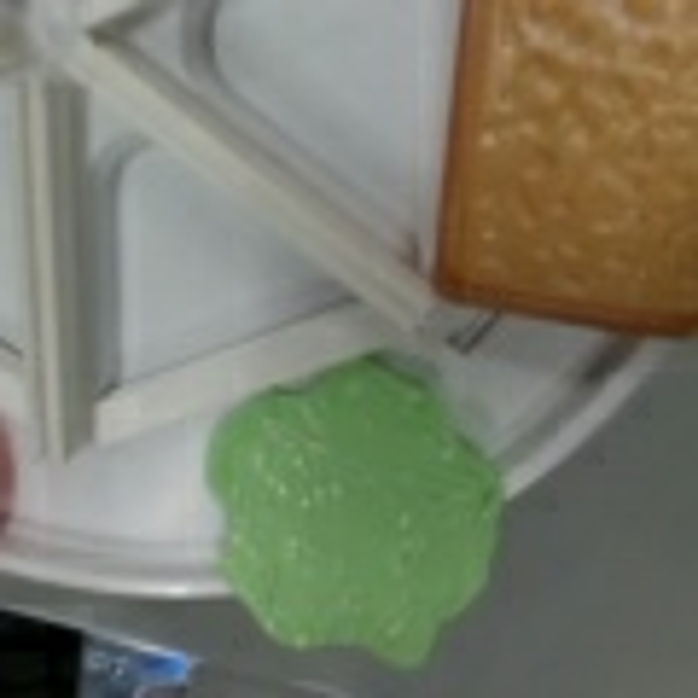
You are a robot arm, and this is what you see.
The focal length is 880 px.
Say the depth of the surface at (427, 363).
Measured from the camera, the surface at (427, 363) is 19.6 cm away.
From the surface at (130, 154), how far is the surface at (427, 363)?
The segment joining the surface at (130, 154) and the surface at (427, 363) has a length of 7.7 cm.
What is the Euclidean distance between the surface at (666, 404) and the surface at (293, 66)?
The actual distance between the surface at (666, 404) and the surface at (293, 66) is close to 16.2 cm.
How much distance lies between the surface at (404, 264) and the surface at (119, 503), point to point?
The estimated distance from the surface at (119, 503) to the surface at (404, 264) is 10.0 cm.
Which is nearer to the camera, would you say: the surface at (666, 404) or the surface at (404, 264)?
Between the surface at (666, 404) and the surface at (404, 264), the one that comes first in depth is the surface at (404, 264).
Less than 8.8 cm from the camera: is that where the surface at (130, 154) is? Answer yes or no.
No
